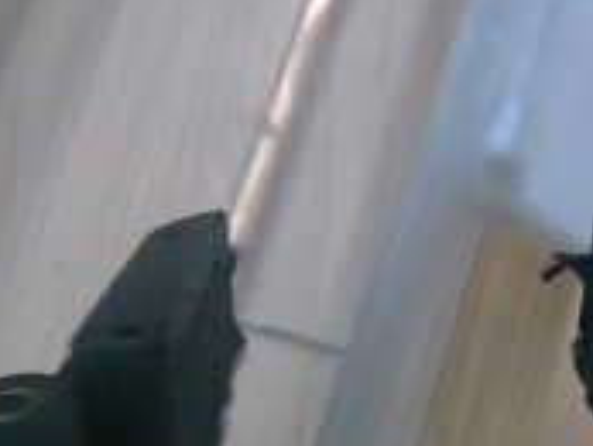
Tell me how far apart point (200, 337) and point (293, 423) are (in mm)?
110

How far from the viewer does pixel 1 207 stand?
234 millimetres

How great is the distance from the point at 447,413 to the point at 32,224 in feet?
0.439

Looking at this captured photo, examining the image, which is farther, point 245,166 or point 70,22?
point 70,22

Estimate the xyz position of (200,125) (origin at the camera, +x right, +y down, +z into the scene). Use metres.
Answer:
(-0.027, -0.028, 0.222)

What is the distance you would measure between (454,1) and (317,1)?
4.0cm

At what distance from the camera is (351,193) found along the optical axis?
0.203m

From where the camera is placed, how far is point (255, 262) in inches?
8.10

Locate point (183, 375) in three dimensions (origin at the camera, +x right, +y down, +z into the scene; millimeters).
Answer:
(-12, 17, 82)

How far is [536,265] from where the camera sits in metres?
0.184

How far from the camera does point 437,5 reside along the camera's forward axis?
21.1 cm

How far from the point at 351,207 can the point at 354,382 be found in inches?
1.85

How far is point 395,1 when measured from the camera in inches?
8.48

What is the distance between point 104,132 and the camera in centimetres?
23.1

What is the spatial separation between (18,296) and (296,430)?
0.306 feet

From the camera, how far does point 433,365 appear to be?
7.26 inches

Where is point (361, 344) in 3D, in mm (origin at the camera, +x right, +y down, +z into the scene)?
(17, 32, 191)

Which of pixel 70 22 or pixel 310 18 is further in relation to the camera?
pixel 70 22

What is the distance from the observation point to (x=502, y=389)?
0.178 metres

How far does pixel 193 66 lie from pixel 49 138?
50 mm
